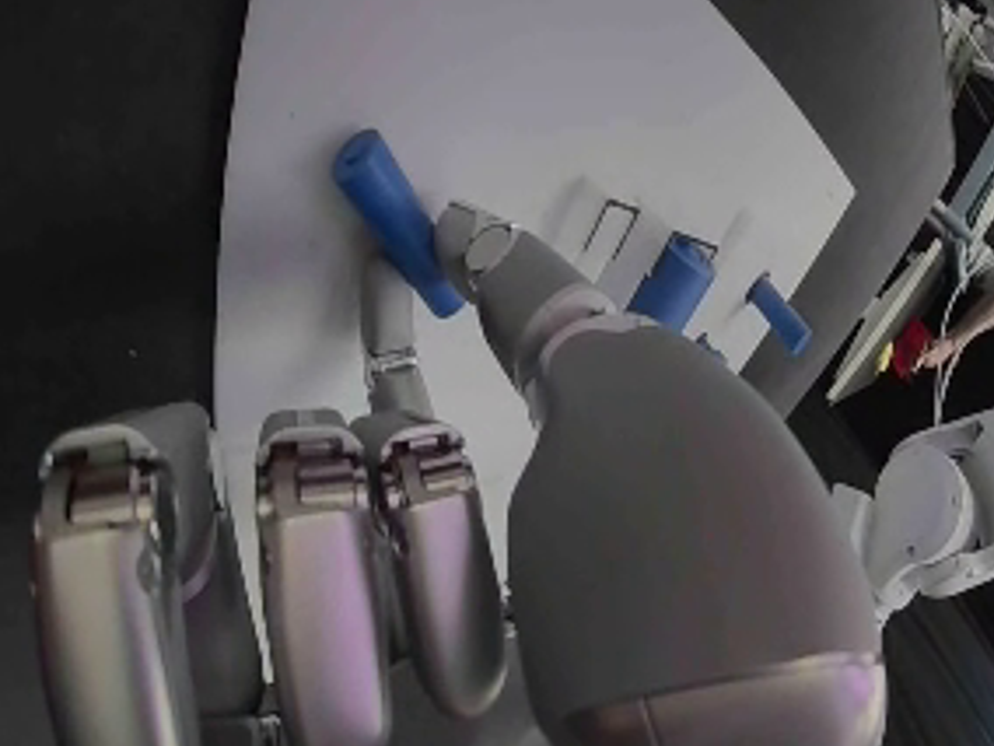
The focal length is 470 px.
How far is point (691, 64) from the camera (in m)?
0.15
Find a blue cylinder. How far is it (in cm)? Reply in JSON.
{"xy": [365, 169], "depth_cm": 10.4}
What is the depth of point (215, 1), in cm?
7.5
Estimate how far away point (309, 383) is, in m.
0.14
